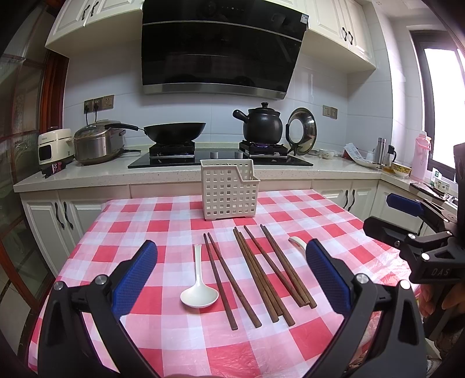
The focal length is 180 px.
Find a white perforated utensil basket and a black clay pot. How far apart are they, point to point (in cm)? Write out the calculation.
White perforated utensil basket: at (230, 184), depth ≈ 44.3 cm
Black clay pot: at (262, 124), depth ≈ 82.4 cm
Difference in the image plane ≈ 34.7 cm
Depth difference = 82.4 - 44.3 = 38.1 cm
Total distance = sqrt(difference in the image plane^2 + depth difference^2) = sqrt(34.7^2 + 38.1^2) = 51.5 cm
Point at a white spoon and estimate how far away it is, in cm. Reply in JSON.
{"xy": [199, 295], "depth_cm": 23.0}
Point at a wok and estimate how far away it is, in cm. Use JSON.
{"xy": [184, 131], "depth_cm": 73.6}
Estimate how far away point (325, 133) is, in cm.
131.4
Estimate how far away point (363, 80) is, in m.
0.984
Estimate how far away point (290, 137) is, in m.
1.093
